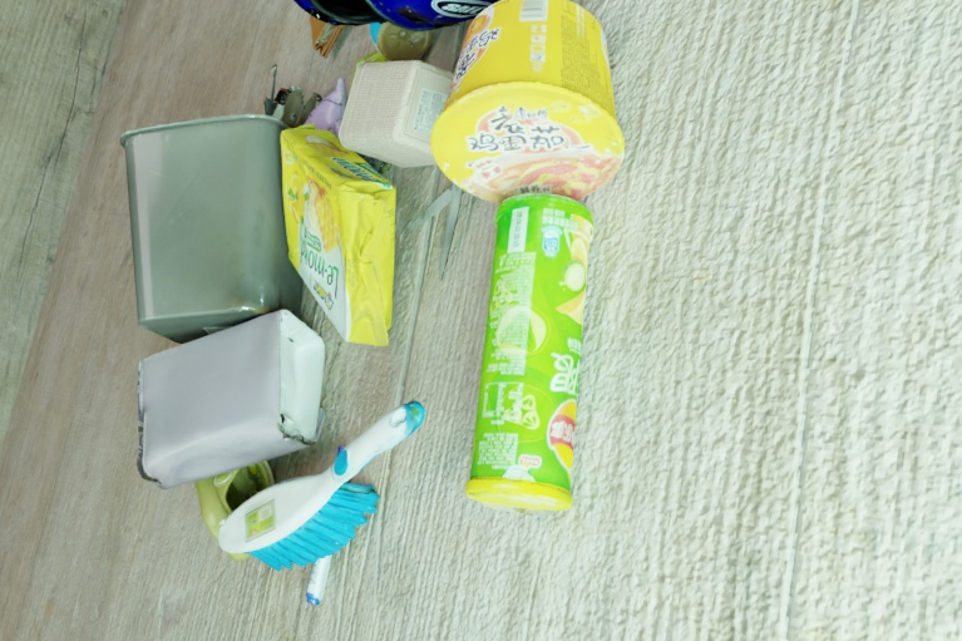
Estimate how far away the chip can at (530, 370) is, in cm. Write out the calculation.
Edges: (544, 193), (518, 509)
Real size parallel to the image plane ≈ 22.2 cm
Apparent size = √((544 - 518)² + (509 - 193)²) = 317 px
Focal length ≈ 1150 px
Depth = focal length × real size / apparent size = 1150 × 22.2 / 317 = 80.5 cm
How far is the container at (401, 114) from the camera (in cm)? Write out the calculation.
Edges: (416, 60), (393, 165)
Real size parallel to the image plane ≈ 10.2 cm
Apparent size = √((416 - 393)² + (165 - 60)²) = 107 px
Depth = focal length × real size / apparent size = 1150 × 10.2 / 107 = 109.6 cm
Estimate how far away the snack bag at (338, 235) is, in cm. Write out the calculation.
Edges: (335, 133), (345, 340)
Real size parallel to the image plane ≈ 20.5 cm
Apparent size = √((345 - 335)² + (340 - 133)²) = 207 px
Depth = focal length × real size / apparent size = 1150 × 20.5 / 207 = 113.9 cm
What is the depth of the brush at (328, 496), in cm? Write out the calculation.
Edges: (218, 543), (424, 416)
Real size parallel to the image plane ≈ 20.9 cm
Apparent size = √((424 - 218)² + (543 - 416)²) = 242 px
Depth = focal length × real size / apparent size = 1150 × 20.9 / 242 = 99.3 cm
